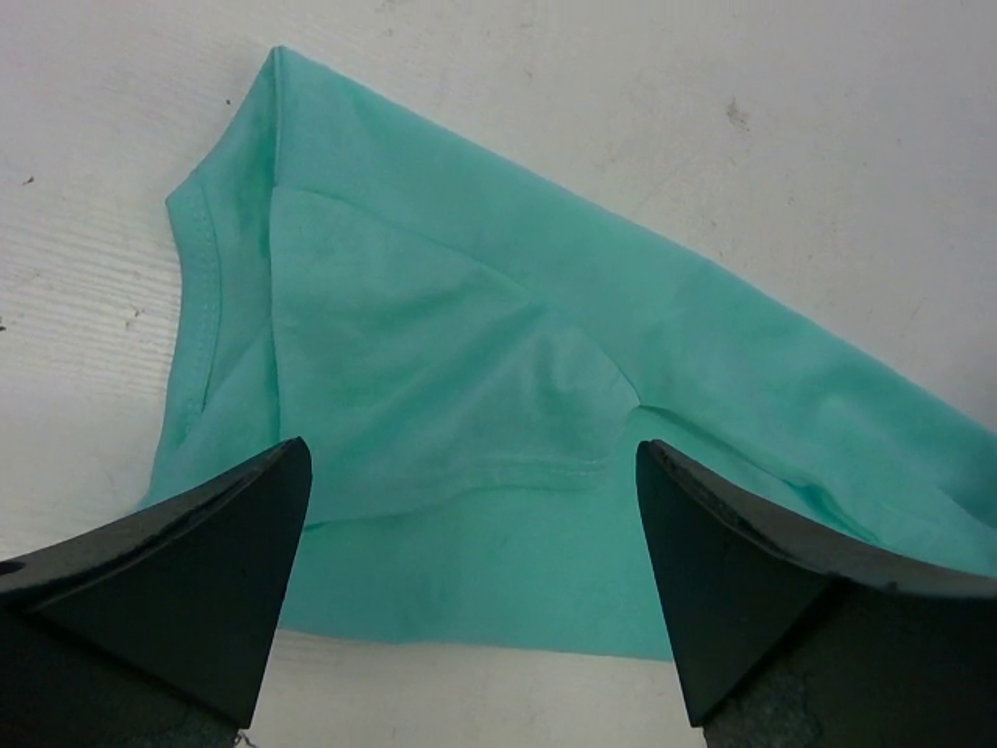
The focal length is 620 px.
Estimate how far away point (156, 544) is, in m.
0.084
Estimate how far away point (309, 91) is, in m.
0.243
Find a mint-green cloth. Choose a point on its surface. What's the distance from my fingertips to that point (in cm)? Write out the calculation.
Where the fingertips would meet: at (474, 451), depth ≈ 14.9 cm
Mint-green cloth: at (472, 338), depth ≈ 27.6 cm
Forward = object depth − fingertip depth = 27.6 − 14.9 = 12.7 cm
Right of the fingertips ≈ -0.5 cm
Down from the fingertips ≈ -3.6 cm
Straight-line distance = √(forward² + right² + down²) = √(12.7² + (-0.5)² + (-3.6)²) = 13.2 cm
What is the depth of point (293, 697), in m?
0.244
